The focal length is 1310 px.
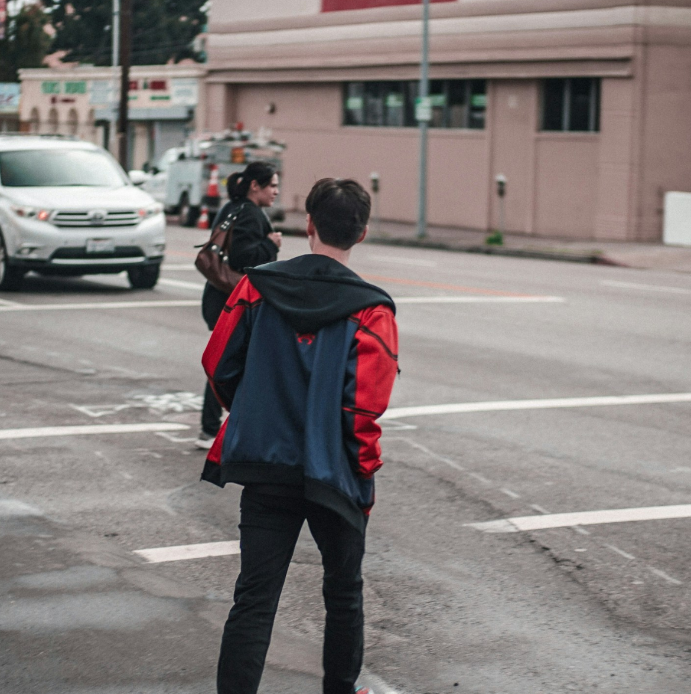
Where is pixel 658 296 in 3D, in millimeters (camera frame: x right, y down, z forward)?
(4127, -665, 17266)

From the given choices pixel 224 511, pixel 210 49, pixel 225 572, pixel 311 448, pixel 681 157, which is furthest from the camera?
pixel 210 49

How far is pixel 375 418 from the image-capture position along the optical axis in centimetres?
384

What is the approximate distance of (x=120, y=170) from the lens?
17281 mm

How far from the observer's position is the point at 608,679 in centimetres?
453

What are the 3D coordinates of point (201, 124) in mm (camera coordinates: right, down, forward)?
(-4882, -7517, 44312)

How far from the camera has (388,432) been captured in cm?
862

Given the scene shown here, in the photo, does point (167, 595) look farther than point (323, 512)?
Yes

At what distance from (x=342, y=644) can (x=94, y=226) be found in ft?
40.0

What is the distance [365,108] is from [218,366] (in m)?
31.7

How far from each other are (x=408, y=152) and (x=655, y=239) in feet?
26.5

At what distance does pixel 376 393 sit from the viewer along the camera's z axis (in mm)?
3801

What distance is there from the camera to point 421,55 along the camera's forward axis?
30.5 meters

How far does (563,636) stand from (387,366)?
5.55 ft

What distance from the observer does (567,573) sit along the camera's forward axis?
5.73m

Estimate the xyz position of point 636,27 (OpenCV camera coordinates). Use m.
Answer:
(5.96, -6.55, 26.86)

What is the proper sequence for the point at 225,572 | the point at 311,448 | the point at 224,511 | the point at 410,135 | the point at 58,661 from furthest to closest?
the point at 410,135, the point at 224,511, the point at 225,572, the point at 58,661, the point at 311,448

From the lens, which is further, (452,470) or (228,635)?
(452,470)

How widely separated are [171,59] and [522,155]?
45280mm

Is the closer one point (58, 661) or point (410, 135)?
point (58, 661)

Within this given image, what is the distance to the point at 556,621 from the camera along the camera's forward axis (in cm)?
512

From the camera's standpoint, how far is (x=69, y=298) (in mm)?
15469

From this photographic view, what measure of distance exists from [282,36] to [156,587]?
3314cm
